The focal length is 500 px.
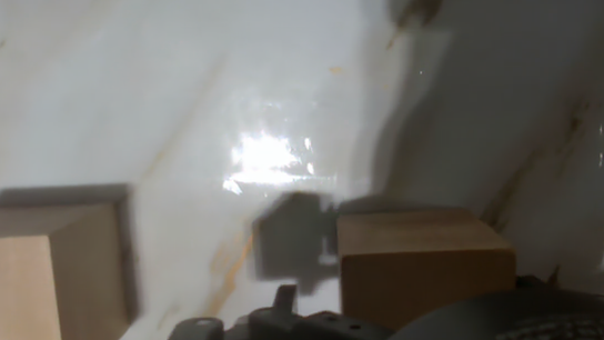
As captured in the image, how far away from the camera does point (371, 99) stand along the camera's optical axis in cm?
21.6

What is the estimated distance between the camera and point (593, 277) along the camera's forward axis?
0.223 metres

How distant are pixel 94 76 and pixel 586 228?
0.739 ft

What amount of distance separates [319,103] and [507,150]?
0.278 ft

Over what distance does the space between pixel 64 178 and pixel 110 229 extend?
32mm

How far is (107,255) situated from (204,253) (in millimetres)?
41

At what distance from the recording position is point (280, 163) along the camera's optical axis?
222 millimetres

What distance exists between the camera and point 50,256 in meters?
0.172

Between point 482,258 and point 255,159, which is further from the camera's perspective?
point 255,159

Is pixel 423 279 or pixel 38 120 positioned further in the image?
pixel 38 120

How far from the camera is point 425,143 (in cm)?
21.8

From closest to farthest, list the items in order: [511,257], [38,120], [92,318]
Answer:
[511,257]
[92,318]
[38,120]

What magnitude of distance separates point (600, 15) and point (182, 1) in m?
0.174

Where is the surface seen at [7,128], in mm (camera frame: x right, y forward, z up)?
(-129, 225, 18)

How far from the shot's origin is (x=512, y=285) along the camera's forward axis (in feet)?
0.543

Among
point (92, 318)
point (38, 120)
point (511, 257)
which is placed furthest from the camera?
point (38, 120)

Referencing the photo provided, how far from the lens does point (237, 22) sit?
213 millimetres

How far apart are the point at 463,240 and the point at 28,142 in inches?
7.38

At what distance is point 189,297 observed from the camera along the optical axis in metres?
0.233

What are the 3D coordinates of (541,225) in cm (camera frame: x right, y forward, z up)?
(10.6, 22.1, -2.4)

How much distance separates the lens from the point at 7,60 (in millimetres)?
220

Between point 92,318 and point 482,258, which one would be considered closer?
point 482,258

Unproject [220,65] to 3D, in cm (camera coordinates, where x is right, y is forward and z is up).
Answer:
(-3.5, 21.6, 4.5)
